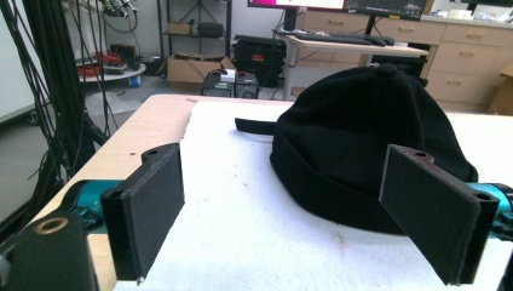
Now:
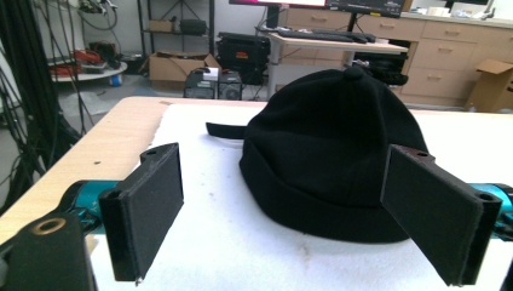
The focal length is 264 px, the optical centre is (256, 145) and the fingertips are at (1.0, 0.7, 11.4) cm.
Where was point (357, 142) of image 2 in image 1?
[391, 136]
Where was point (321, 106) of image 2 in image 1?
[353, 101]
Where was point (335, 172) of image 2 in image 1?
[370, 165]
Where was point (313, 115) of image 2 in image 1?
[345, 111]
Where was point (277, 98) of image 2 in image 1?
[307, 95]
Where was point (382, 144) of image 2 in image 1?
[419, 139]
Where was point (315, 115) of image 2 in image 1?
[347, 111]
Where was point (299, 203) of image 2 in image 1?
[334, 193]
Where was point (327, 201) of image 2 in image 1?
[362, 192]
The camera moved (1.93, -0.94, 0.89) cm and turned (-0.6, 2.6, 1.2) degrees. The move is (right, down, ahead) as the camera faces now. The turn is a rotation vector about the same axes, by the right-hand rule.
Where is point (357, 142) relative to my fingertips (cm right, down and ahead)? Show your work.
Same point in image 1: (391, 136)
Lens distortion: small
Corrected for the turn = (391, 136) rotated by (0.6, -2.6, -1.2) degrees = (376, 131)
Shift in x = 376 − 357 = 19 px
Pixels from centre = 376 − 256 = 120 px
Depth = (focal length × move right − pixels from centre × move ahead) ÷ shift = (264 × 1.93 − 120 × 0.89) ÷ 19 = (509.52 − 106.8) ÷ 19 = 402.72 ÷ 19 = 21.2 cm
Right of the camera = (x − centre x) × depth ÷ focal length = (357 − 256) × 21.2 ÷ 264 = 8.1 cm
Down from the camera = (y − centre y) × depth ÷ focal length = (142 − 145) × 21.2 ÷ 264 = -0.2 cm
Offset = (right, down, depth) − fingertips = (8.1, -0.2, 21.2) − (1.0, 0.7, 11.4) = (7.1, -0.9, 9.8) cm
If I closed now, would that point be between the fingertips? no
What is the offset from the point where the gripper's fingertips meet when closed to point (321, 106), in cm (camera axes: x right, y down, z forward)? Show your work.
Same point in image 1: (353, 101)
Lens distortion: small
Corrected for the turn = (353, 101) rotated by (0.6, -2.6, -1.2) degrees = (339, 97)
Shift in x = 339 − 321 = 18 px
Pixels from centre = 339 − 256 = 83 px
Depth = (focal length × move right − pixels from centre × move ahead) ÷ shift = (264 × 1.93 − 83 × 0.89) ÷ 18 = (509.52 − 73.87) ÷ 18 = 435.65 ÷ 18 = 24.2 cm
Right of the camera = (x − centre x) × depth ÷ focal length = (321 − 256) × 24.2 ÷ 264 = 6.0 cm
Down from the camera = (y − centre y) × depth ÷ focal length = (106 − 145) × 24.2 ÷ 264 = -3.6 cm
Offset = (right, down, depth) − fingertips = (6.0, -3.6, 24.2) − (1.0, 0.7, 11.4) = (5.0, -4.3, 12.8) cm
If I closed now, would that point be between the fingertips? no
